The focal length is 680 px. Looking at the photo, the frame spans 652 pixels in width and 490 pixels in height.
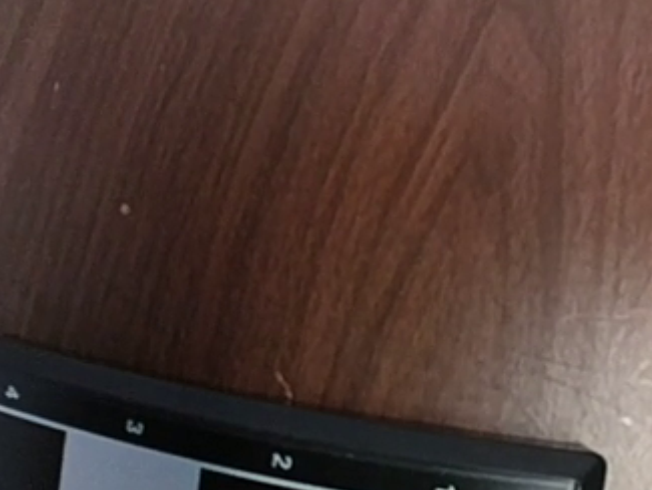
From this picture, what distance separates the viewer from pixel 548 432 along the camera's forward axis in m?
0.134

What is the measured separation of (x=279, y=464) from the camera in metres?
0.126

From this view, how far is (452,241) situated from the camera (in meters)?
0.146

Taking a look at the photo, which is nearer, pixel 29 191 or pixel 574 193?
pixel 574 193

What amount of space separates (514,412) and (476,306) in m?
0.024

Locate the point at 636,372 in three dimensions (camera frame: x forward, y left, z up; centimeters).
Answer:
(13.3, -6.6, -2.8)

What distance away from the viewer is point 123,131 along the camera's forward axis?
0.540 feet

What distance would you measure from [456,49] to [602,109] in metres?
0.038

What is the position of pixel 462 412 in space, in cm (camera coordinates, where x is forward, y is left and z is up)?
(13.8, -2.8, -3.6)

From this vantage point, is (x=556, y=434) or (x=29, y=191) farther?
(x=29, y=191)

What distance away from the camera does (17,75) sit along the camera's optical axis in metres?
0.175

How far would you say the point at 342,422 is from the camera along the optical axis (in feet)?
0.417

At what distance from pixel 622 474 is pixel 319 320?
74 mm

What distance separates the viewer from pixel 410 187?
0.491 ft

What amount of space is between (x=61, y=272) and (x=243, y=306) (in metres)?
0.049

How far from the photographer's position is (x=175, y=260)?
15.5cm

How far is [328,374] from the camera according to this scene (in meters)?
0.144

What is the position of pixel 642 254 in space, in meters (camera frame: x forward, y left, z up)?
(0.138, -0.070, -0.002)
